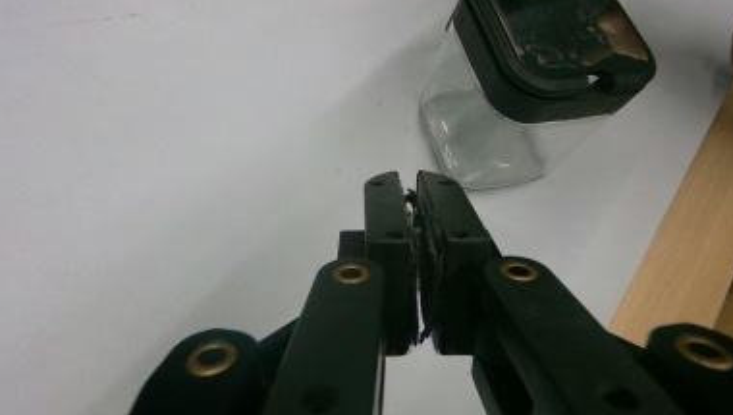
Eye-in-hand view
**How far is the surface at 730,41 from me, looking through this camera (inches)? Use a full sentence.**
Relative to the camera, the surface at 730,41 sits at a depth of 13.7 in.

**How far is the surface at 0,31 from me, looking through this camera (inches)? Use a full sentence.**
Relative to the camera, the surface at 0,31 sits at a depth of 9.1 in.

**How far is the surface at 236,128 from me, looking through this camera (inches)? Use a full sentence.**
Relative to the camera, the surface at 236,128 sits at a depth of 9.1 in.

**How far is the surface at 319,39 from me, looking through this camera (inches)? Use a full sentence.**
Relative to the camera, the surface at 319,39 sits at a depth of 10.6 in.

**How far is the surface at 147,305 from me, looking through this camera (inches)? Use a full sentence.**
Relative to the camera, the surface at 147,305 sits at a depth of 7.3 in.

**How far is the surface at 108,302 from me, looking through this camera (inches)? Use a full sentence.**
Relative to the camera, the surface at 108,302 sits at a depth of 7.2 in.

